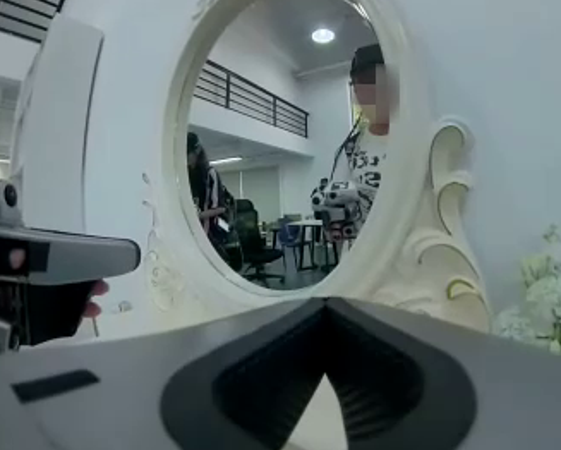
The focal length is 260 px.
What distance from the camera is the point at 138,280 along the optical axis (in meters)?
0.631

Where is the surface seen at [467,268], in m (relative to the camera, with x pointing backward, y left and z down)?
(-0.240, -0.196, 0.056)

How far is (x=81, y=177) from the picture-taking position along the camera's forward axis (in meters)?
0.936

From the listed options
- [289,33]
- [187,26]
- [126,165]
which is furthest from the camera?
[126,165]

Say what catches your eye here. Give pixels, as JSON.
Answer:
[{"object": "mirror", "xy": [285, 136]}]

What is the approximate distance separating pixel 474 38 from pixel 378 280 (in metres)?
0.330

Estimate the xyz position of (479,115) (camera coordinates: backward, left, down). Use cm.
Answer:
(-22.9, -23.1, -11.9)

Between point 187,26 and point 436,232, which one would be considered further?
point 187,26

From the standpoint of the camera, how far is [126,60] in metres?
0.684

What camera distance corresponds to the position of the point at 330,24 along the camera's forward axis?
0.324 meters

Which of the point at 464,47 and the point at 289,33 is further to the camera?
the point at 289,33

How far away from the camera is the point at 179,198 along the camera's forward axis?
53.1 centimetres

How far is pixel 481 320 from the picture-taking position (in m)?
0.236

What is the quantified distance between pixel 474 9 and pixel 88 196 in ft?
3.959

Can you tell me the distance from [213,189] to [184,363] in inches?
18.73

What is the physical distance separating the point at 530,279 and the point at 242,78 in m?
0.539

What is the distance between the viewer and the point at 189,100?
518mm

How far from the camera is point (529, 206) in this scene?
21.4 centimetres
